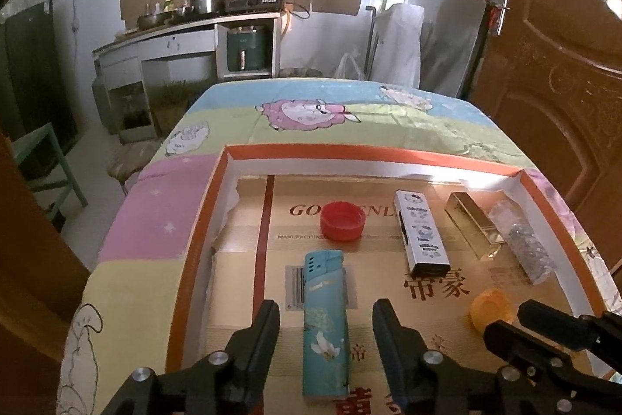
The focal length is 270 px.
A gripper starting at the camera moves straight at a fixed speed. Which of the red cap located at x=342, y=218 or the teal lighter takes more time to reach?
The red cap
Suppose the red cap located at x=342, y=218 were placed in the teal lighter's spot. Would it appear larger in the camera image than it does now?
Yes
